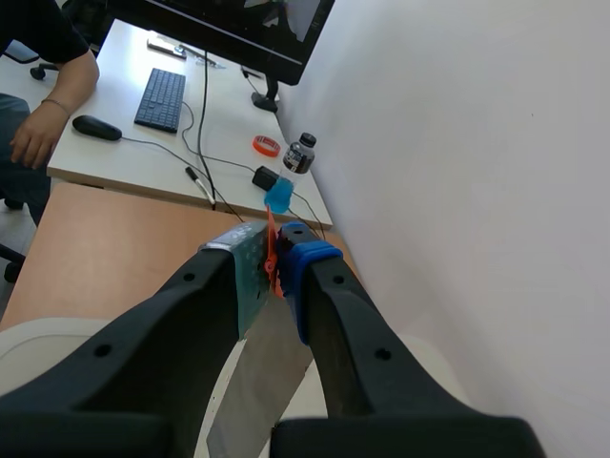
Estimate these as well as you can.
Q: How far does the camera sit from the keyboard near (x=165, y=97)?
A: The camera is 1144 millimetres from the keyboard near (x=165, y=97).
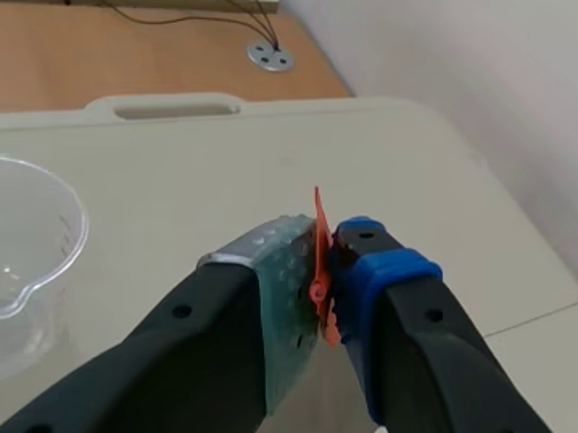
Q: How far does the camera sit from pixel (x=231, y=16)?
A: The camera is 1047 millimetres from pixel (x=231, y=16).
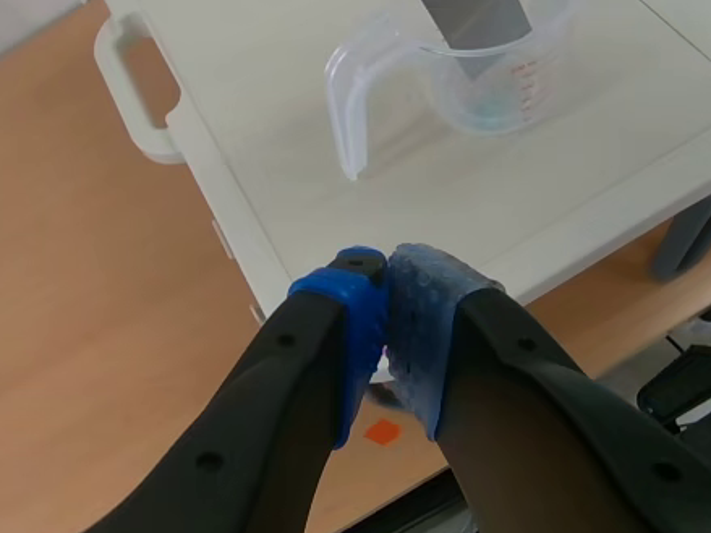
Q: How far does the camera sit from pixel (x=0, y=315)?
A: The camera is 635 millimetres from pixel (x=0, y=315).
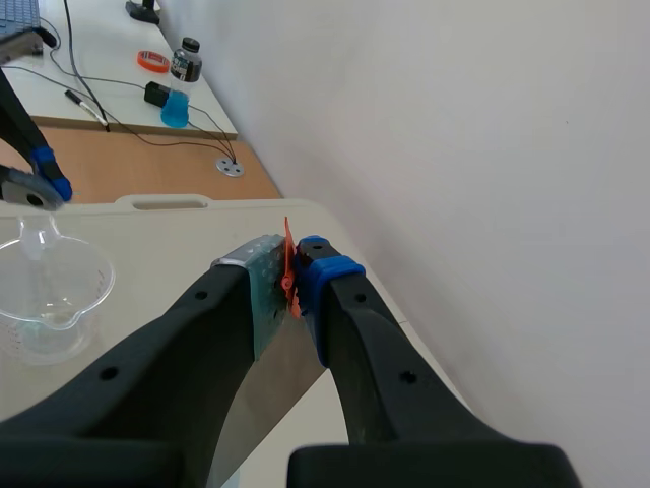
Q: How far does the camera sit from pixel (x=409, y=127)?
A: The camera is 722 millimetres from pixel (x=409, y=127).
